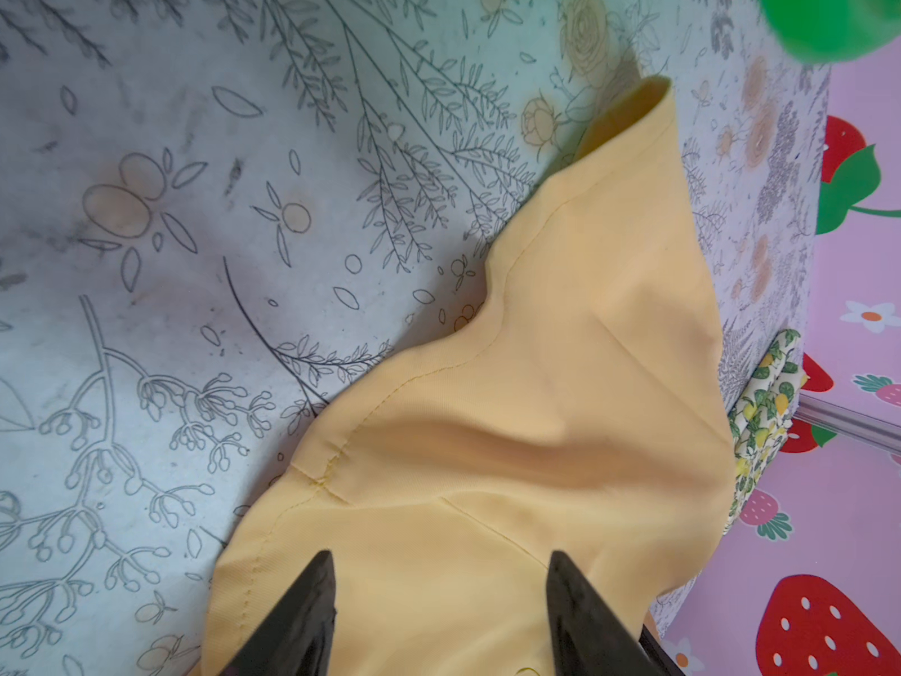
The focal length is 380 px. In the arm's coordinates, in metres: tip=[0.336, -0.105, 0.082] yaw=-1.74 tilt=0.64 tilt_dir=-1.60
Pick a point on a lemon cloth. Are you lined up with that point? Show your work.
Lemon cloth: pixel (535, 435)
Where the gripper would land if lowered straight down: (347, 443)
Gap right in the picture ≈ 0.091 m
Gap up in the picture ≈ -0.025 m (measured parallel to the ground, though from here the point appears above the landing spot)
Picture right, in the arm's axes = (cos(yaw), sin(yaw)) = (cos(-1.74), sin(-1.74)) = (-0.168, -0.986)
Picture up, in the arm's axes = (-sin(yaw), cos(yaw)) = (0.986, -0.168)
Move = gap right × picture right + gap up × picture up = 0.091 × (-0.168, -0.986) + (-0.025) × (0.986, -0.168) = (-0.040, -0.086) m
Target = tip + move = (0.336, -0.105) + (-0.040, -0.086) = (0.296, -0.191) m
Distance to move = √((-0.040)² + (-0.086)²) = 0.095 m
Lined up (within 0.02 m)? 0.095 ≥ 0.02, so no
